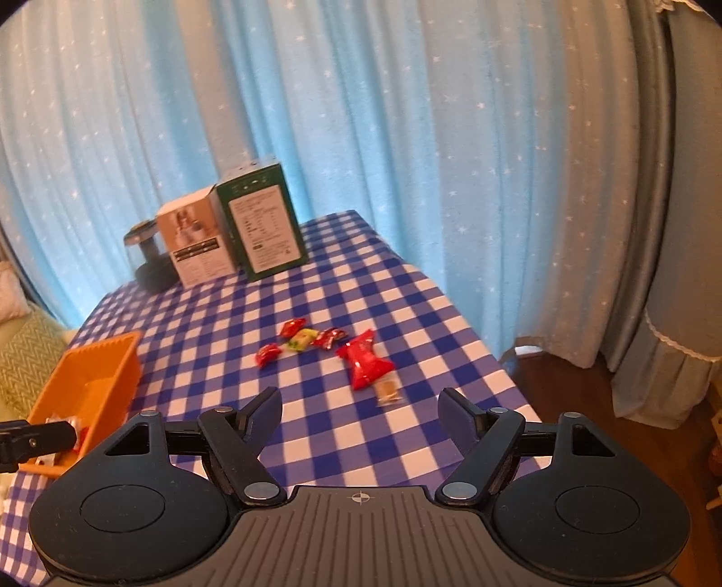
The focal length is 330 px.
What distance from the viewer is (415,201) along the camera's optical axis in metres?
0.89

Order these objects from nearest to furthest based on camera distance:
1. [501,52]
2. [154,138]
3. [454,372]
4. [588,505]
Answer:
[588,505]
[454,372]
[501,52]
[154,138]

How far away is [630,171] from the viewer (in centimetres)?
68.3

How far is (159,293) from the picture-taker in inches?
27.61

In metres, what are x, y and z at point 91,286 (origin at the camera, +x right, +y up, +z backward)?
(-1.125, 0.107, -1.077)

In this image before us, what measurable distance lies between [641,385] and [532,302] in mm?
533

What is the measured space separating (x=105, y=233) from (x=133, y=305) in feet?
1.68

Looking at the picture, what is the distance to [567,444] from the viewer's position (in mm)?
65

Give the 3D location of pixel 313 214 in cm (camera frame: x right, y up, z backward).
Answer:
(-12.8, 26.7, -88.9)

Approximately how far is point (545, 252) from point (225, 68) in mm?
1099

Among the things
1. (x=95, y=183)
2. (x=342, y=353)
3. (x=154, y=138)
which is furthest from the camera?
(x=95, y=183)

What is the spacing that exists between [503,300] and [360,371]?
2.808 feet

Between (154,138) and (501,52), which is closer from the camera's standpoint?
(501,52)

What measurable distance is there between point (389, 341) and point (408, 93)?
2.120 ft

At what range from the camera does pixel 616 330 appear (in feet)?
3.34

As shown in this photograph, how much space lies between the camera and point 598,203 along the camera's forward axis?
0.82 metres

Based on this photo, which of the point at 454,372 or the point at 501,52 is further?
the point at 501,52

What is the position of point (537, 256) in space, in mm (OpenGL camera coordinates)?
(591, 187, -1009)

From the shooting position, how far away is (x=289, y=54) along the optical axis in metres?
0.63

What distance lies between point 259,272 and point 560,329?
1128 millimetres

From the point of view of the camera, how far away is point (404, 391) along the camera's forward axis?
357 mm

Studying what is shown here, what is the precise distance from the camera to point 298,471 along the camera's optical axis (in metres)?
0.30

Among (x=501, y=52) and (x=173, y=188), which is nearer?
(x=501, y=52)
